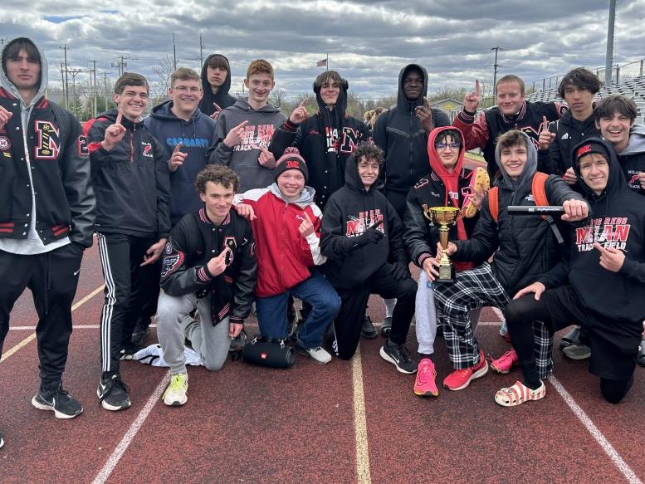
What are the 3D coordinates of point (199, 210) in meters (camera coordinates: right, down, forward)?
(-0.94, -0.24, 4.05)

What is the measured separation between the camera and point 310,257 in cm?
430

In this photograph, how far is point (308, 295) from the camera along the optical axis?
428cm

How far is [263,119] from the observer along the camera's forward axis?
15.7 ft

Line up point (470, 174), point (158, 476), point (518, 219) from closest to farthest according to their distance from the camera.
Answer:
1. point (158, 476)
2. point (518, 219)
3. point (470, 174)

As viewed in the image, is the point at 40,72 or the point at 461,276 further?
the point at 461,276

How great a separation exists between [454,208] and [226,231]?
1758mm

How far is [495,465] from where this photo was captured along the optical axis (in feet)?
9.61

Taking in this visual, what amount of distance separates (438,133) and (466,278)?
1.20m

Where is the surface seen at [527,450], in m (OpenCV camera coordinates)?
(1.23, 1.25, 3.06)

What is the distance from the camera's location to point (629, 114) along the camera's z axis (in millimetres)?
3489

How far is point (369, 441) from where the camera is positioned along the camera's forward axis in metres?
3.21

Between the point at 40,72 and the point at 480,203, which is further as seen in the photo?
the point at 480,203

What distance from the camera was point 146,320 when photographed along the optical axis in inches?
191

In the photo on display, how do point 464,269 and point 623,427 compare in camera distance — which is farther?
point 464,269

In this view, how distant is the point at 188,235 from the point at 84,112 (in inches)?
3148

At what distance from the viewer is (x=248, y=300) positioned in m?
4.15

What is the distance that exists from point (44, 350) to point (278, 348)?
1.67 metres

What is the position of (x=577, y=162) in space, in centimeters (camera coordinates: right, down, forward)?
(175, -55, 349)

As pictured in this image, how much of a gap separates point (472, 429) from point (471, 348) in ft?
2.42

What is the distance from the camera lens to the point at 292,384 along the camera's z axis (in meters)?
3.99

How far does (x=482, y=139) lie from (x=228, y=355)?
3.08 metres

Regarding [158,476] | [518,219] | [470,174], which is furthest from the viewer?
[470,174]
